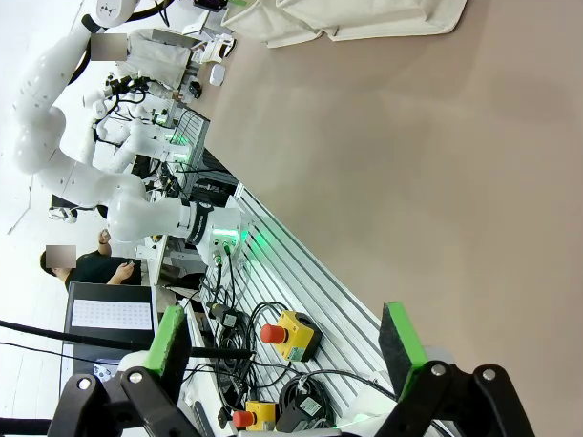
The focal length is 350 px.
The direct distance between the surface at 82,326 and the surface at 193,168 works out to 49 in.
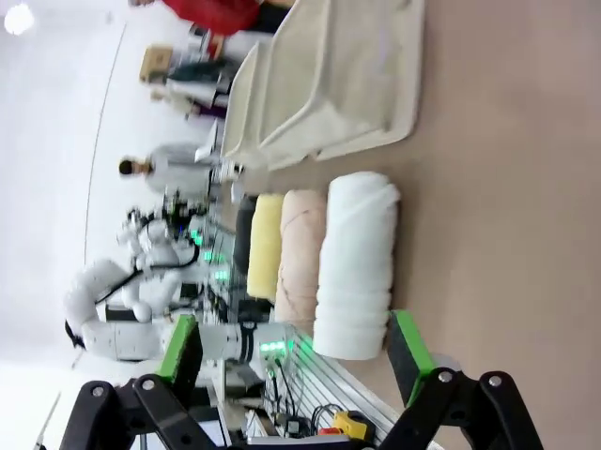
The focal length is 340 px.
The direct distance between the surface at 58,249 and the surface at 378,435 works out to 200 in.
